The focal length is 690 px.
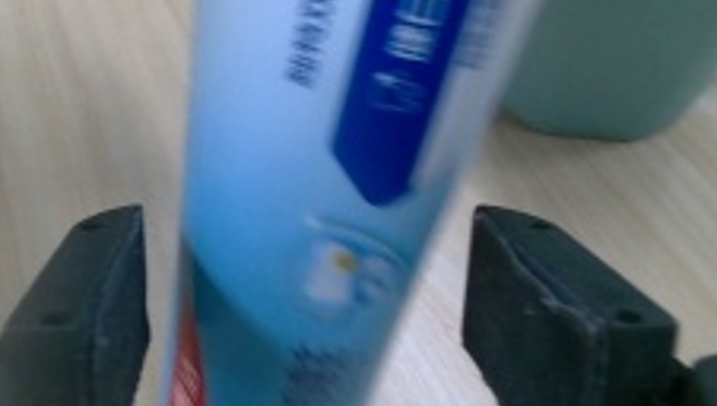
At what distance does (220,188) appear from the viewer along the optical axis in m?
0.10

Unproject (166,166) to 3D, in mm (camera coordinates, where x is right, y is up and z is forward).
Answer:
(-68, 13, 235)

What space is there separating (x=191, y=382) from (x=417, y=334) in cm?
9.2

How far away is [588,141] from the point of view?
0.24m

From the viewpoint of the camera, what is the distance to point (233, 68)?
0.09 metres

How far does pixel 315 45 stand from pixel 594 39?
5.32 inches

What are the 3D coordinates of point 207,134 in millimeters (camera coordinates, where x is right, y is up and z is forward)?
(-23, 10, 102)

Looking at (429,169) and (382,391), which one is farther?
(382,391)

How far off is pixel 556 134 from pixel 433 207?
0.15 metres

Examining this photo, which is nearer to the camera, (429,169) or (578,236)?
(429,169)

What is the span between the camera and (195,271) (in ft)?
0.37

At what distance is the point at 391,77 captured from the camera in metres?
0.09

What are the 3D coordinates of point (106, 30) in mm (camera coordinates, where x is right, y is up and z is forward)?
(-106, 73, 276)

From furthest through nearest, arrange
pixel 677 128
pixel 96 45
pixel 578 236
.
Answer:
pixel 96 45 > pixel 677 128 > pixel 578 236

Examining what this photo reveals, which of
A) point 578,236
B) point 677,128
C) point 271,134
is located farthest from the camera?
point 677,128

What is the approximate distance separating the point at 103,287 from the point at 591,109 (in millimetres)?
183

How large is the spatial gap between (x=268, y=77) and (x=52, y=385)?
0.156 ft

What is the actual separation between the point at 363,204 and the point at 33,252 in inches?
6.26

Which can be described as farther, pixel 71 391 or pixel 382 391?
pixel 382 391

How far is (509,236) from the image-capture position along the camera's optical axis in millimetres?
98

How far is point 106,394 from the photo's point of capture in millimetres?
74

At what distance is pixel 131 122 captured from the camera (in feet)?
0.81

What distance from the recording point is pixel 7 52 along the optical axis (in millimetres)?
270
